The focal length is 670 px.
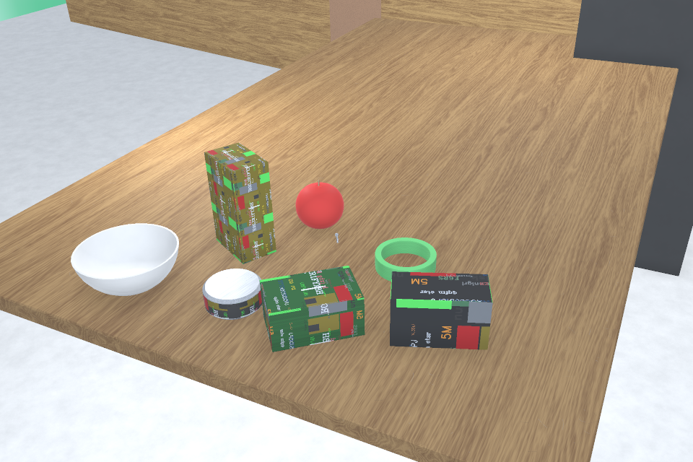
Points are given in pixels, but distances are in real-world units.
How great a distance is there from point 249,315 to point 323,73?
110.7 cm

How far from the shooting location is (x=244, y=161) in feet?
3.335

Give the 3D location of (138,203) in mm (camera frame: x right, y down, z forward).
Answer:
(-387, -50, 1252)

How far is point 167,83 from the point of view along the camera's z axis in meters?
3.950

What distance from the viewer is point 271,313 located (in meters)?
0.853

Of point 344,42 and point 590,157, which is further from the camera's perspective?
point 344,42

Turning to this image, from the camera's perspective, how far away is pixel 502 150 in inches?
55.86

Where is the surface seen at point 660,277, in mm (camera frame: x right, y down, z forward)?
(1001, 148, 2145)

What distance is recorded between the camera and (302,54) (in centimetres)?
398.2

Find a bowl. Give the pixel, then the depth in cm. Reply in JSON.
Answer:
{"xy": [126, 258], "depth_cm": 106.5}

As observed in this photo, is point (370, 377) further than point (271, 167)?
No

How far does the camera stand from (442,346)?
2.890 feet

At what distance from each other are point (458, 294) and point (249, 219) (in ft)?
1.175

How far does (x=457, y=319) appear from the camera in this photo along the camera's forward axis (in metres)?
0.857

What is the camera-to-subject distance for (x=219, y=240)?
1.124 metres

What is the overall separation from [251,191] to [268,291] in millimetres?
193

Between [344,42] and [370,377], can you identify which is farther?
[344,42]

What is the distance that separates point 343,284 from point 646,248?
1574mm
